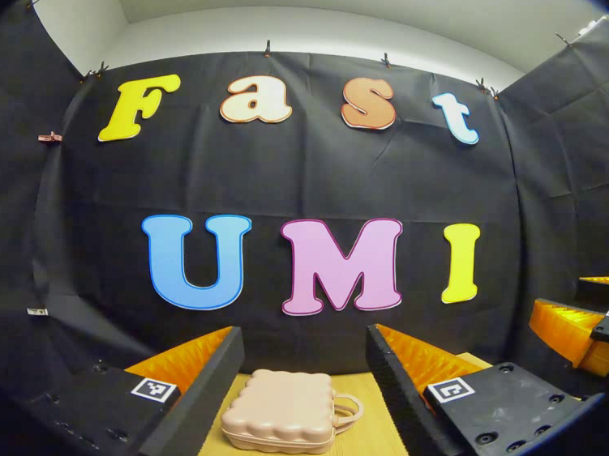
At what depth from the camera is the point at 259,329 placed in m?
0.72

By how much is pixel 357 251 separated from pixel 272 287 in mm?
279

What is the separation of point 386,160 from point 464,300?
64.0 cm

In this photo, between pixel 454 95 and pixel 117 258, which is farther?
pixel 454 95

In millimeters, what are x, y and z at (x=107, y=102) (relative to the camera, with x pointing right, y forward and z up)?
(-900, 786, 623)

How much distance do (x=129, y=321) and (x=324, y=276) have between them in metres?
0.68

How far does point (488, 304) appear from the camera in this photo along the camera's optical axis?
784mm

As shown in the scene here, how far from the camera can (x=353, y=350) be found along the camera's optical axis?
0.74 m

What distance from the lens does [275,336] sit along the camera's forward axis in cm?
72.3

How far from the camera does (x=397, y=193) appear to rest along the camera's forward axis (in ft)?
2.66

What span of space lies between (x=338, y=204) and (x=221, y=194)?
1.182 feet

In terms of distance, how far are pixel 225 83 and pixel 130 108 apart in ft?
1.37

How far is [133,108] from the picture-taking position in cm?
77.7

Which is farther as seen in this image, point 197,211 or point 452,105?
point 452,105

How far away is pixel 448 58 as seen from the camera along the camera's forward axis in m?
1.29

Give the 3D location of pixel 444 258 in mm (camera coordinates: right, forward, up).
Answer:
(473, 783, -125)

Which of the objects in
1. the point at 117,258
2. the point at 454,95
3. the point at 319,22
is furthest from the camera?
the point at 319,22

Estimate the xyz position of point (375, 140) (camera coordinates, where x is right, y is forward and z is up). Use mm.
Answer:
(254, 846, 349)

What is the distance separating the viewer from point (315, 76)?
34.66 inches

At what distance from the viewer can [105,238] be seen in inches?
27.17

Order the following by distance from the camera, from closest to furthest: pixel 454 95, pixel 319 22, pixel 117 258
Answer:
pixel 117 258
pixel 454 95
pixel 319 22

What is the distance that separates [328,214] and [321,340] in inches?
17.63

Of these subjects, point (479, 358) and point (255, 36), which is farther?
point (255, 36)
